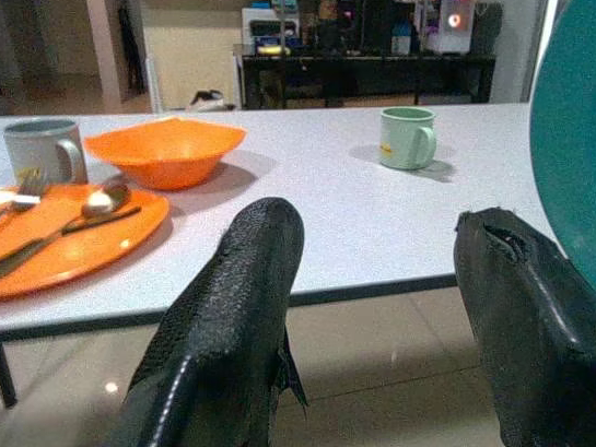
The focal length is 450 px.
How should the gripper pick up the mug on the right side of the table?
Grip its handle or sides gently, keeping it upright
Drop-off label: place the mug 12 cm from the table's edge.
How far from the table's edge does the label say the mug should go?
12 cm
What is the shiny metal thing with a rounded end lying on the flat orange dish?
A spoon
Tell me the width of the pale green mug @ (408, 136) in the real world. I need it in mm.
79 millimeters
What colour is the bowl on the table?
The bowl is orange.
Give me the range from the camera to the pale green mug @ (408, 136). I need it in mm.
637 millimeters
